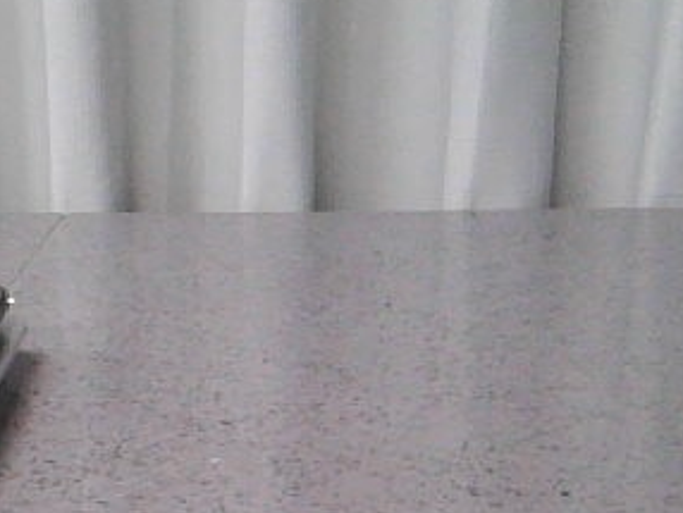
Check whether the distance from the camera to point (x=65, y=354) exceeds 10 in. yep
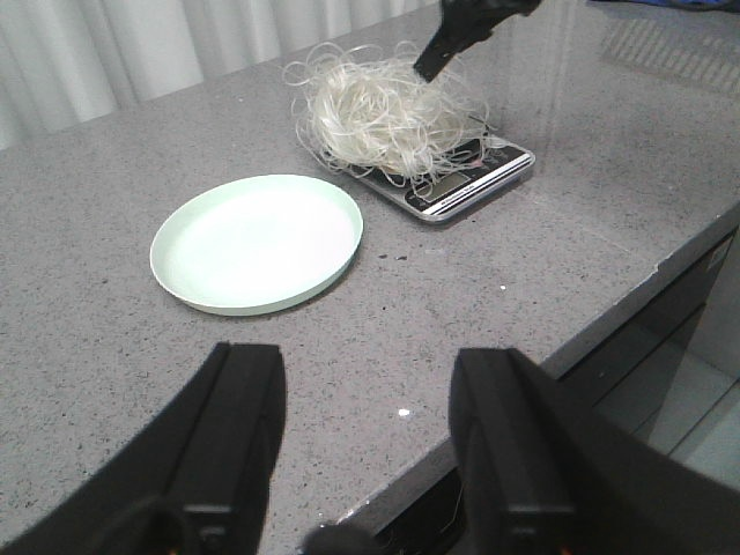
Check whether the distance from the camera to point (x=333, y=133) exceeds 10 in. yep
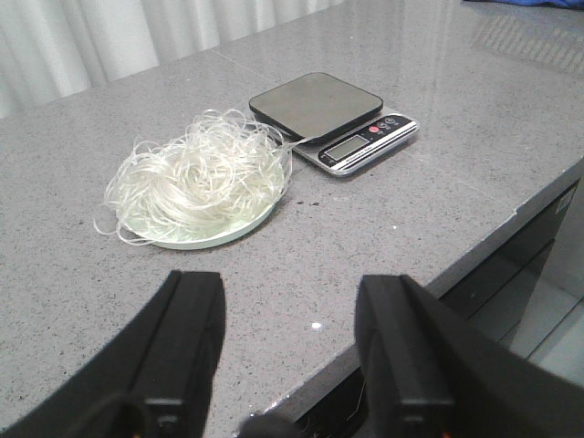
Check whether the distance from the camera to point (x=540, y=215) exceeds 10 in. yep
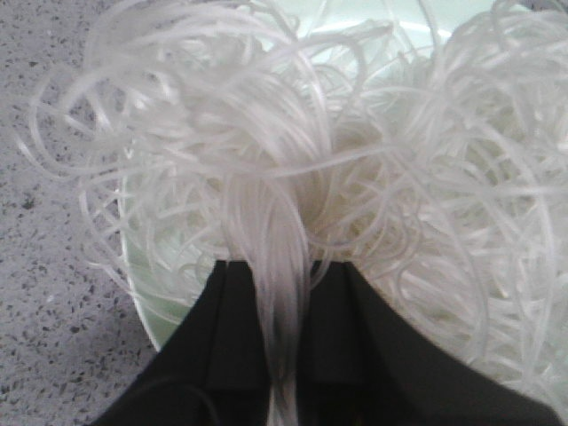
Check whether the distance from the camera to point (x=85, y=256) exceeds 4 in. yep
